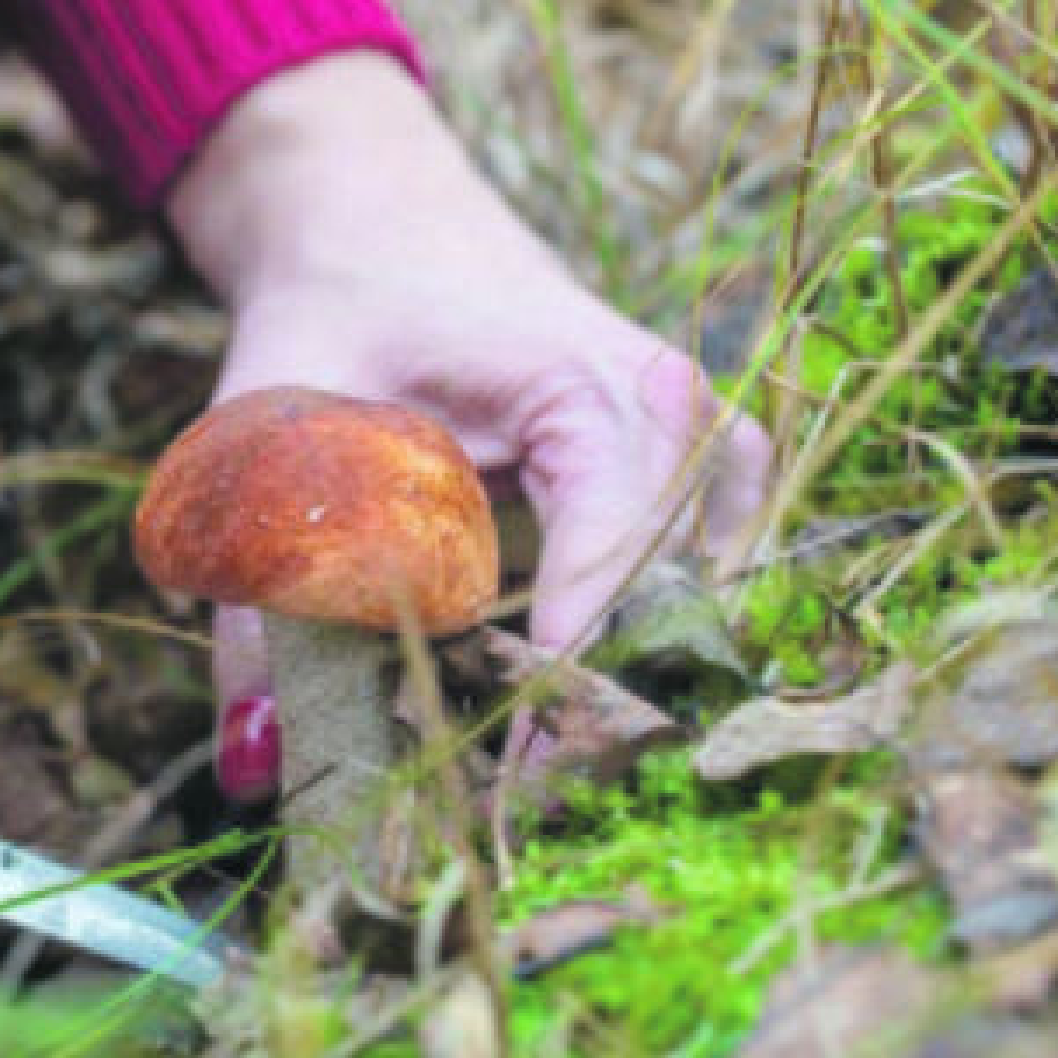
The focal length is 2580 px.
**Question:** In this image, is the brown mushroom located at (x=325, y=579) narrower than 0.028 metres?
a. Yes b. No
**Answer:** b.

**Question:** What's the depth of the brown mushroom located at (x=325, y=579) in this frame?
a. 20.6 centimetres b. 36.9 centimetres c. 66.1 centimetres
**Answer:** b.

